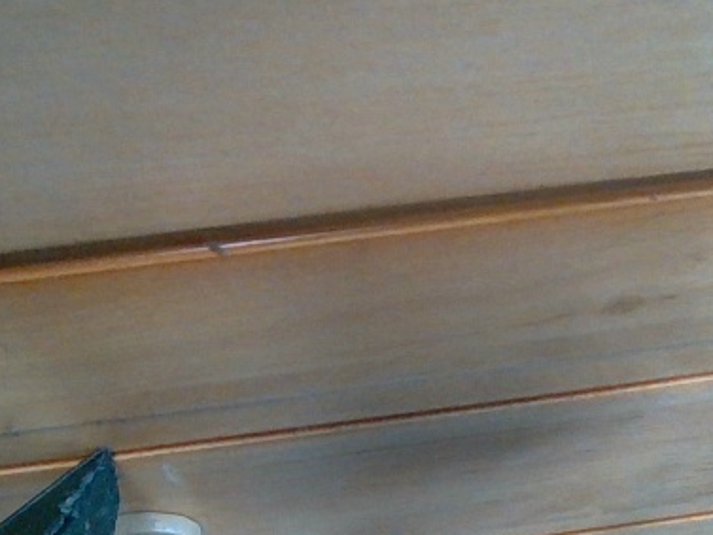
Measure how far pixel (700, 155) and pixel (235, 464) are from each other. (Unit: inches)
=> 3 inches.
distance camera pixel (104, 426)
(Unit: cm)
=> 9 centimeters.
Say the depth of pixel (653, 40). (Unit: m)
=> 0.06 meters.
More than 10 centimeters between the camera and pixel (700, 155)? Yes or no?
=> No.
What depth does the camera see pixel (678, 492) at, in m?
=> 0.14 meters.
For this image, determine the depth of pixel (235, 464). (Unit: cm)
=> 11 centimeters.
